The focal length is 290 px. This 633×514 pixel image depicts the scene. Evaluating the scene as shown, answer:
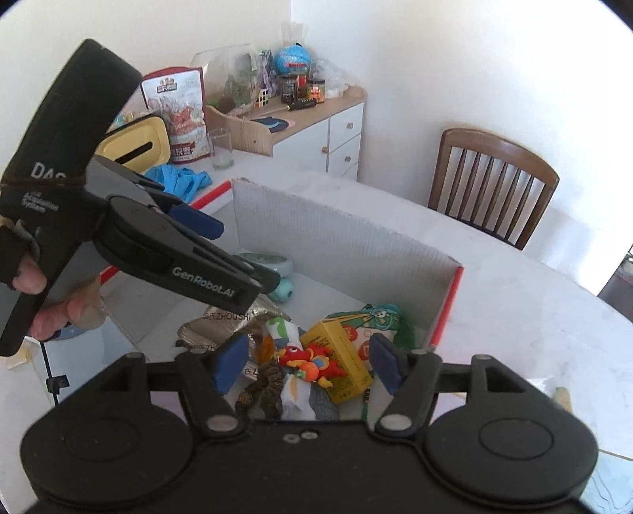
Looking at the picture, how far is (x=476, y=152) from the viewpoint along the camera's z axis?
84.6cm

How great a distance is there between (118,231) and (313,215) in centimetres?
22.8

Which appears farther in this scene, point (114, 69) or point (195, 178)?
point (195, 178)

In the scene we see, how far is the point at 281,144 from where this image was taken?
66.8cm

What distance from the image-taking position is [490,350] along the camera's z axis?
29.4 centimetres

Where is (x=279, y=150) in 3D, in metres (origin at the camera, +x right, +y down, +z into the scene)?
(-0.073, -0.286, 0.671)

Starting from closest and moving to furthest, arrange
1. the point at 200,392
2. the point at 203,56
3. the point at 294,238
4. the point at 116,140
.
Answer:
the point at 200,392, the point at 294,238, the point at 116,140, the point at 203,56

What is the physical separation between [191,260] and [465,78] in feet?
3.543

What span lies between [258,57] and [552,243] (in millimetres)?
1319

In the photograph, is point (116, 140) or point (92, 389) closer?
point (92, 389)

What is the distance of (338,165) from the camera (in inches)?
40.04

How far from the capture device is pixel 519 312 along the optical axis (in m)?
0.330

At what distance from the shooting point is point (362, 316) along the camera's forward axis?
27.9 cm

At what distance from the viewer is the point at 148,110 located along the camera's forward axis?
0.516m

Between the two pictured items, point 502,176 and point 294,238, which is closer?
point 294,238

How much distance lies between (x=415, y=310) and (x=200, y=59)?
0.782m

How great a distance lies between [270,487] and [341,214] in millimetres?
268

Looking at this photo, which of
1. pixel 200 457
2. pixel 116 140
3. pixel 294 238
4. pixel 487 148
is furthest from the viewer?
pixel 487 148

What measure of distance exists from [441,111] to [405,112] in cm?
14.0

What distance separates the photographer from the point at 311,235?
0.325 m

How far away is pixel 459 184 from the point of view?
0.954m

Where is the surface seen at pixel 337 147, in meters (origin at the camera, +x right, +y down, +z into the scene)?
(0.095, -0.416, 0.945)

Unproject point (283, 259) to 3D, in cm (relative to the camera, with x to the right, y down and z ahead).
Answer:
(-3.1, -1.1, 35.1)
